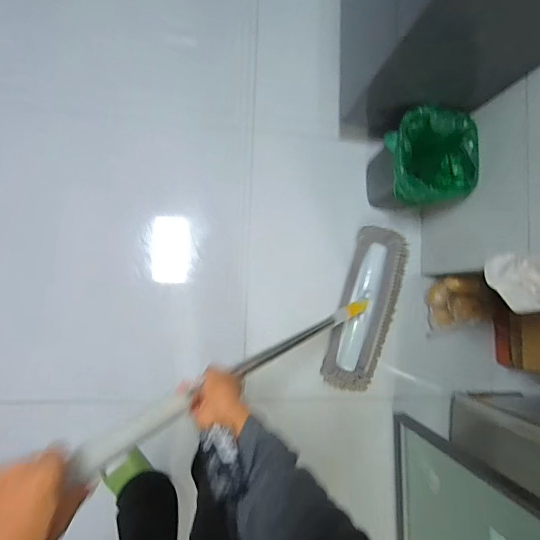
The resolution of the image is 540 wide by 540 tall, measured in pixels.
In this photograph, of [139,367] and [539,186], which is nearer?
[539,186]

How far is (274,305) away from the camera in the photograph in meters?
1.089

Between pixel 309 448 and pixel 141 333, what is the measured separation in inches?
23.91

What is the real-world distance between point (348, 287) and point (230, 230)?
15.70 inches

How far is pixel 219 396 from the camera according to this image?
0.449 metres

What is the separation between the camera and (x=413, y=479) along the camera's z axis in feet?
3.401

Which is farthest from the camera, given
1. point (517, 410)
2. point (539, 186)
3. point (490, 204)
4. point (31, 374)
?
point (517, 410)

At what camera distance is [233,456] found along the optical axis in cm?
37.0

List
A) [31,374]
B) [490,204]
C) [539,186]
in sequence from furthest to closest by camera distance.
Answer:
[31,374]
[490,204]
[539,186]

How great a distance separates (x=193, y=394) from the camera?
0.476 m

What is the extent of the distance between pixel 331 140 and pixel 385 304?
52.4 centimetres

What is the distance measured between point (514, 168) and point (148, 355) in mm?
1089

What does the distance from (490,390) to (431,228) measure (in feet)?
1.814

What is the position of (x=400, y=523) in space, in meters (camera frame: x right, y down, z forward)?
(0.380, 0.735, 1.055)

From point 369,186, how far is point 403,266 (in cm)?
26.5

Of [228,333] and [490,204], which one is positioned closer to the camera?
[490,204]

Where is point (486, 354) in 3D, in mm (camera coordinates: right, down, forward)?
(690, 269, 1158)

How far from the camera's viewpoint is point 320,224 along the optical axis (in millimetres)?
1126

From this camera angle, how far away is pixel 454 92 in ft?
3.052

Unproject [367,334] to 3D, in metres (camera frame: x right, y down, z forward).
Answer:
(0.290, 0.192, 1.078)

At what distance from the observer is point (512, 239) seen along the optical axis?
0.821 m

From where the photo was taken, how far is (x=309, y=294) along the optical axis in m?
1.101

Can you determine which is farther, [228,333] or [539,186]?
[228,333]
